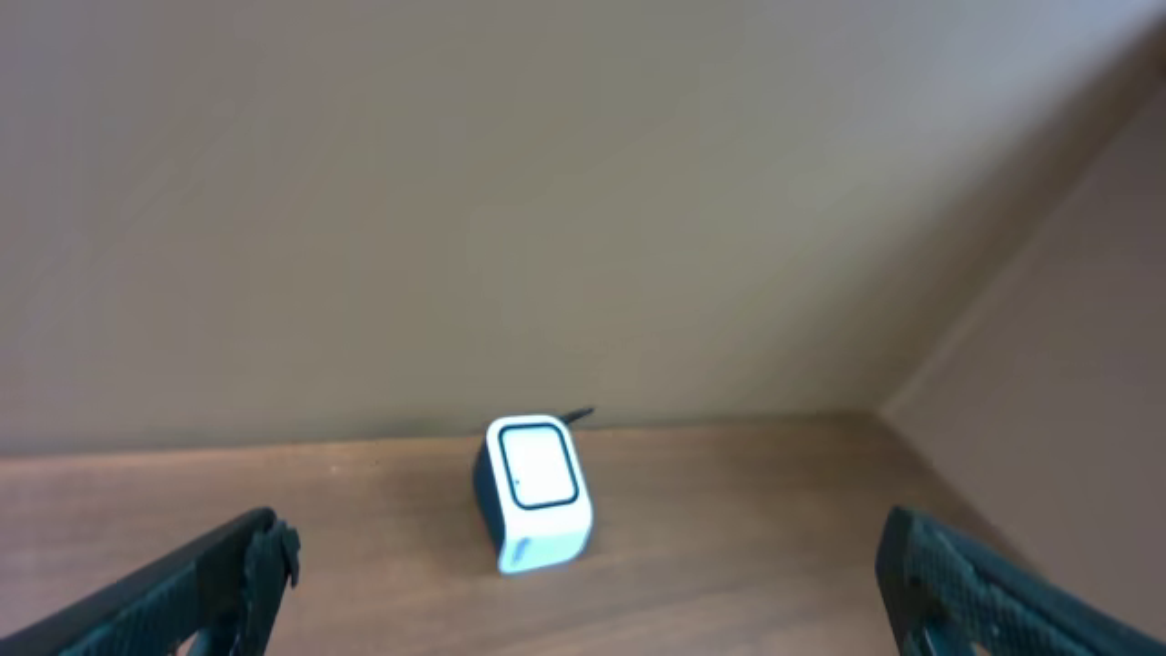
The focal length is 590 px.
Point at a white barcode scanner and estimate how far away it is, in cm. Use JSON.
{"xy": [529, 472], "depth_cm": 55.0}
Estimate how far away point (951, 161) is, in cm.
71.2
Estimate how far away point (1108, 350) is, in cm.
81.3
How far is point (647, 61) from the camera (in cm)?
47.6
